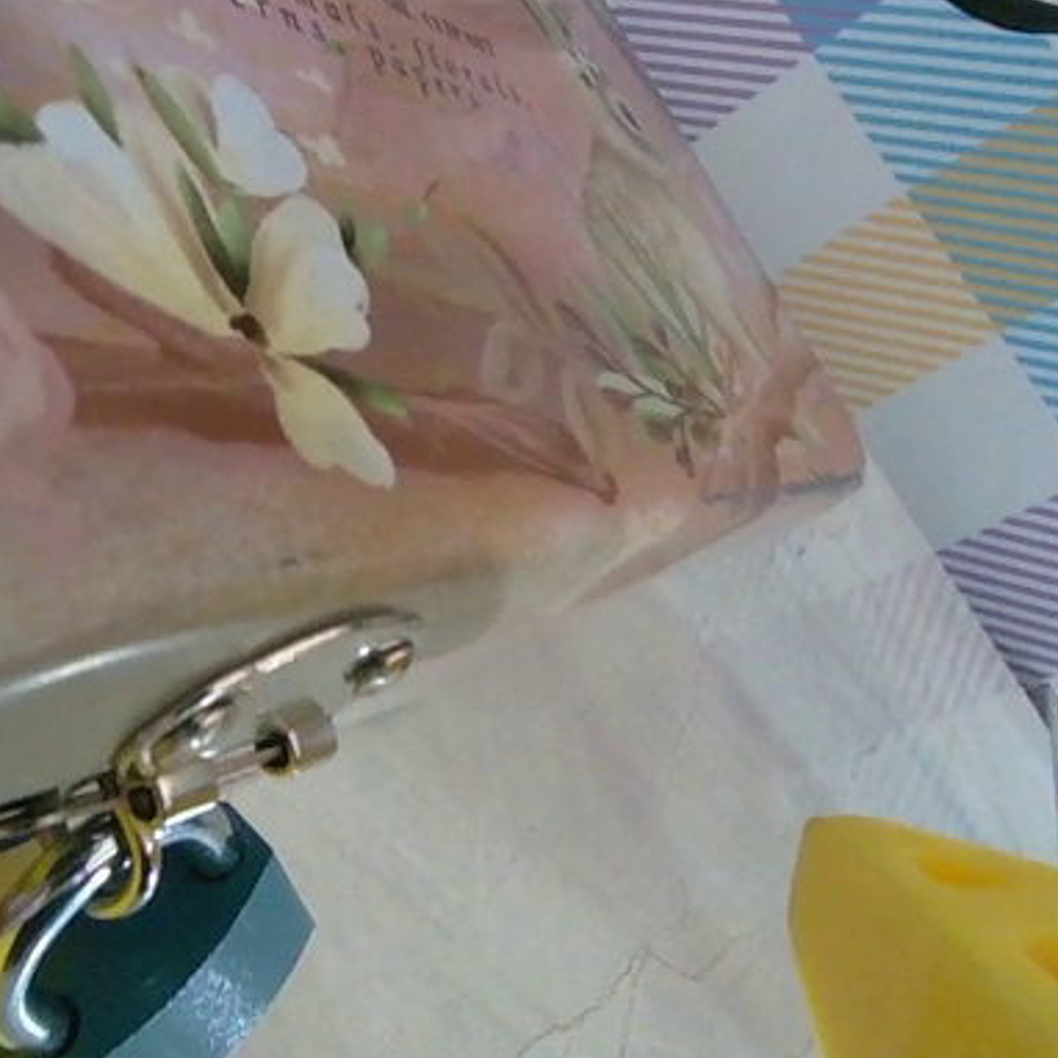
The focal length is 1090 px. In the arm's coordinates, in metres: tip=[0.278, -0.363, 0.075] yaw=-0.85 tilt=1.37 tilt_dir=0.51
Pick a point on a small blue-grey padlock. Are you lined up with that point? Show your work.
Small blue-grey padlock: pixel (139, 976)
Where the gripper would land, going straight down: (70, 1041)
Gap right in the picture: about -0.021 m (measured in the arm's xy plane; from this camera angle, the point appears right of the landing spot)
Gap up in the picture: about -0.011 m (measured in the arm's xy plane; from this camera angle, the point appears above the landing spot)
Picture right, in the arm's axes = (cos(yaw), sin(yaw)) = (cos(-0.85), sin(-0.85)) = (0.660, -0.751)
Picture up, in the arm's axes = (-sin(yaw), cos(yaw)) = (0.751, 0.660)
Move = gap right * picture right + gap up * picture up = -0.021 * (0.660, -0.751) + (-0.011) * (0.751, 0.660) = (-0.022, 0.009) m
New position = tip + move = (0.278, -0.363) + (-0.022, 0.009) = (0.256, -0.354) m
Length of the move = sqrt((-0.022)^2 + 0.009^2) = 0.024 m
Lined up (within 0.02 m)? 0.024 >= 0.02, so no
